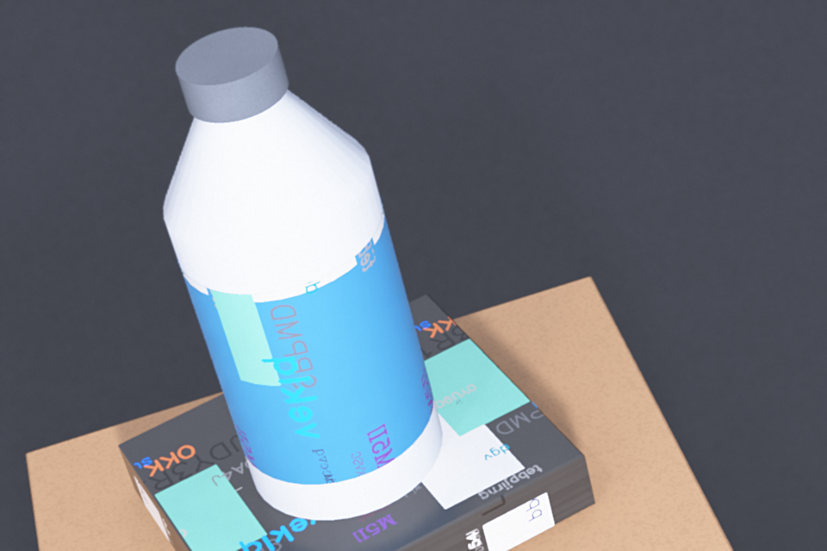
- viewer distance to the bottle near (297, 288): 66.3 centimeters
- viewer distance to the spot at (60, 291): 118.6 centimeters
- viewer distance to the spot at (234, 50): 65.3 centimeters
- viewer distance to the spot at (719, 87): 120.7 centimeters
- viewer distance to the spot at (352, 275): 67.0 centimeters
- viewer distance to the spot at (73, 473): 79.7 centimeters
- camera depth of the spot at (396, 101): 126.4 centimeters
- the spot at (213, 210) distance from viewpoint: 65.6 centimeters
